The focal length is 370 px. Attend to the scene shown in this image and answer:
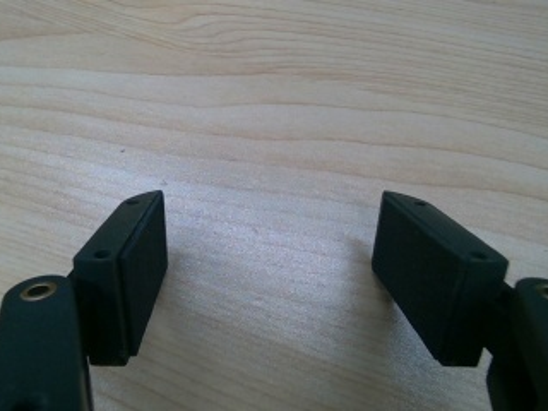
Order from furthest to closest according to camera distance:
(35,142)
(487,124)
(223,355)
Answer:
(487,124) > (35,142) > (223,355)

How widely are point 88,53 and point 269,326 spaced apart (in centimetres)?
12.9

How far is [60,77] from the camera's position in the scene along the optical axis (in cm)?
13.9

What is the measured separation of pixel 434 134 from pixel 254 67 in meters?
0.07

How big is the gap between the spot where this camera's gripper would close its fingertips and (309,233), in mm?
13

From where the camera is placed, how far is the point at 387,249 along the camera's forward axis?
0.296 feet

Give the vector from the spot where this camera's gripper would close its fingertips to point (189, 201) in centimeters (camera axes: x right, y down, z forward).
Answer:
(-2.6, -0.8, 0.5)

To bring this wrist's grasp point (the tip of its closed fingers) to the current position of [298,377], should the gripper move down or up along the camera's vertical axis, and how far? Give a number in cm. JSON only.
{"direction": "down", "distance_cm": 3.8}

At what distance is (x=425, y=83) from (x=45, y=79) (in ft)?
0.49

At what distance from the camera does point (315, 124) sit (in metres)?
0.14

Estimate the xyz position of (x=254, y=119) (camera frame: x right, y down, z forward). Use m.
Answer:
(-0.008, -0.032, 0.136)

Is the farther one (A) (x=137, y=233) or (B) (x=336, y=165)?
(B) (x=336, y=165)

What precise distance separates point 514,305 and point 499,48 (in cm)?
14.1

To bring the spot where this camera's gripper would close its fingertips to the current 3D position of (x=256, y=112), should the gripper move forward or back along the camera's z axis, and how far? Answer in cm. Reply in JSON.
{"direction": "forward", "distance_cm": 2.5}

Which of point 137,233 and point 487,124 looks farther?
point 487,124

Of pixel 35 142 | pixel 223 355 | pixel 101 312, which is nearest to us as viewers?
pixel 101 312

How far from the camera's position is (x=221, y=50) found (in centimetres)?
15.2

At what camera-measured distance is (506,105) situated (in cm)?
14.9

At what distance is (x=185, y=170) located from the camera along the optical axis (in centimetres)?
12.3

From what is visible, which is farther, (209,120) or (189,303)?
(209,120)

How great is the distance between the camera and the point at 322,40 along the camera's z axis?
0.16 m

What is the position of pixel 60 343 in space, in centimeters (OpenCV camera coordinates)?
(-3.0, 1.9, 4.9)

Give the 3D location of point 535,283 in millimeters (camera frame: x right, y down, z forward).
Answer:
(44, 13, 68)

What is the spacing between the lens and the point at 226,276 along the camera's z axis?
4.23 inches

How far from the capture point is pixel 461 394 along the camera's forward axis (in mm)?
98

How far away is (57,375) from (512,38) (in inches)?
7.95

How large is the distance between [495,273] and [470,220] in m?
0.06
